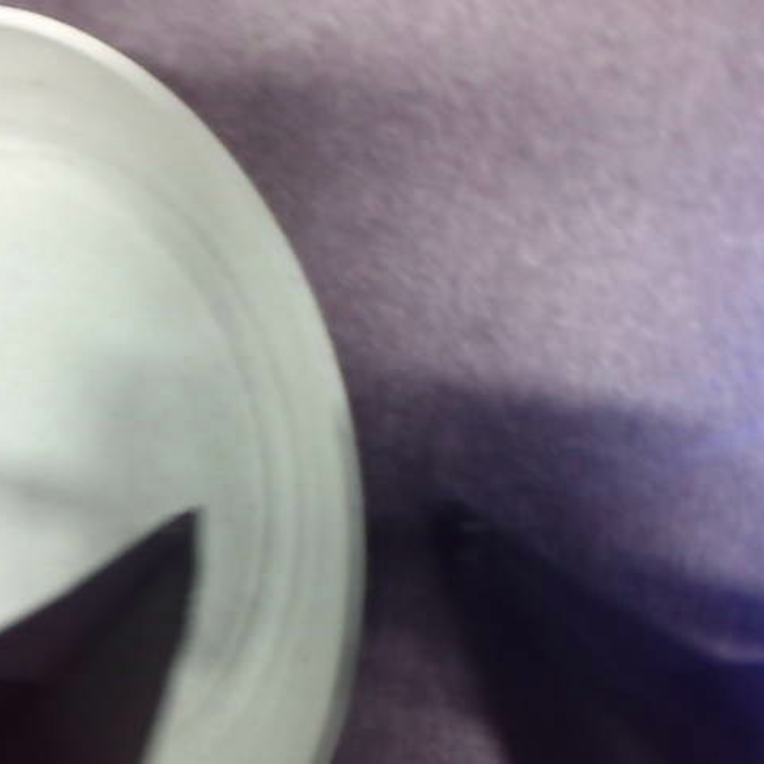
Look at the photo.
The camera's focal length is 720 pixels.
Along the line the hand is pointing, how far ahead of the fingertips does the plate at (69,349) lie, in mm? That'd be 45 millimetres.
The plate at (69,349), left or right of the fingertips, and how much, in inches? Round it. 2 inches to the left.
